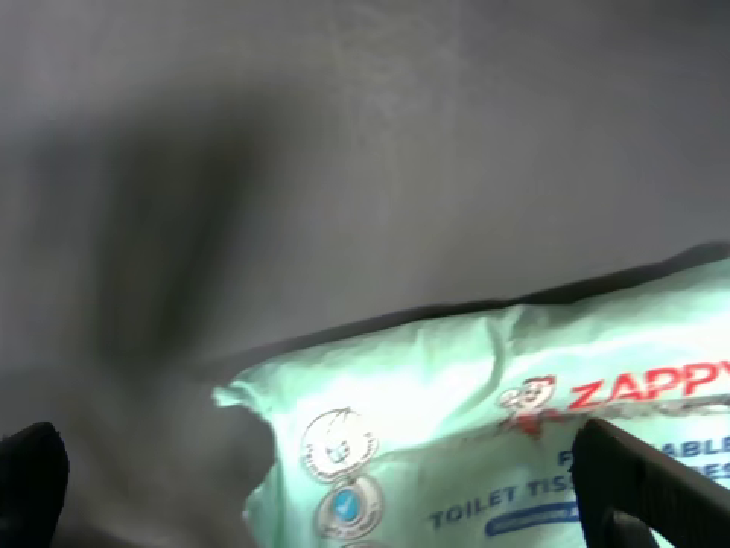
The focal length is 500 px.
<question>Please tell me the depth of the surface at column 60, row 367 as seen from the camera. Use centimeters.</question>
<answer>About 10.8 cm.</answer>
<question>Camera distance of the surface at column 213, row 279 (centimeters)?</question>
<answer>About 11.1 cm.</answer>
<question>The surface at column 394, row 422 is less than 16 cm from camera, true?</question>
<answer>Yes.</answer>
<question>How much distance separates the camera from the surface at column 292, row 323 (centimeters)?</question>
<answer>About 11.7 cm.</answer>
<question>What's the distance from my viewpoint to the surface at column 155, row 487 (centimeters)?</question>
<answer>About 12.1 cm.</answer>
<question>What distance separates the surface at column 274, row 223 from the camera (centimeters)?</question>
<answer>About 11.0 cm.</answer>
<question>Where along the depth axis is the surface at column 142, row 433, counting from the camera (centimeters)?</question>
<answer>About 11.6 cm.</answer>
